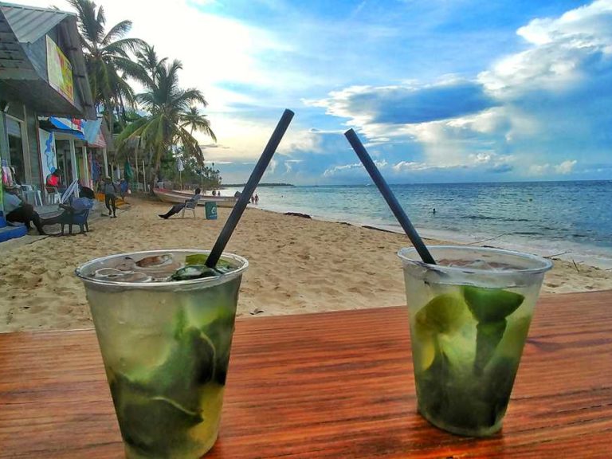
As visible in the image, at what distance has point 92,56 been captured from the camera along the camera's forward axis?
1703 cm

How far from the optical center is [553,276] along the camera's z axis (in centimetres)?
507

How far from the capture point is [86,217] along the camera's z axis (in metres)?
6.80

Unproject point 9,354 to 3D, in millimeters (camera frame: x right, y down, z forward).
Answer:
(-521, 219, 676)

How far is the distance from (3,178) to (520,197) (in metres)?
35.4

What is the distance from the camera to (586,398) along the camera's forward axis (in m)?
0.57

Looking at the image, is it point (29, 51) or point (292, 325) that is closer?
point (292, 325)

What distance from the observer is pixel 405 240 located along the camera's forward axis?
27.3ft

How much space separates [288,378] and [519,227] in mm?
14528

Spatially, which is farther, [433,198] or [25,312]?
[433,198]

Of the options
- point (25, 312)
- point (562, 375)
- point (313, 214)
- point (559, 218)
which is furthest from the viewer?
point (313, 214)

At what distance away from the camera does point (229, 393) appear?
56 centimetres

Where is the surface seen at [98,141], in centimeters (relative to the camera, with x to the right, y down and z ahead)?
(-769, -326, 1438)

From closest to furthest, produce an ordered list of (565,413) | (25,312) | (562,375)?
(565,413)
(562,375)
(25,312)

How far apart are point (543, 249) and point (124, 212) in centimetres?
1174

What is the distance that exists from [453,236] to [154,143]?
52.4ft

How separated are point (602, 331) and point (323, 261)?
4.43m

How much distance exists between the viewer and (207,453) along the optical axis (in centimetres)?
44

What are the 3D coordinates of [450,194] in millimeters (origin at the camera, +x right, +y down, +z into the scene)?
(15576, -3839, 43978)

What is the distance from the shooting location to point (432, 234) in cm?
1127

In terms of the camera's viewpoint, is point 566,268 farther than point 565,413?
Yes

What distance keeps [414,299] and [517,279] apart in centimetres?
12

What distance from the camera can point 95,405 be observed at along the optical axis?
1.73 ft
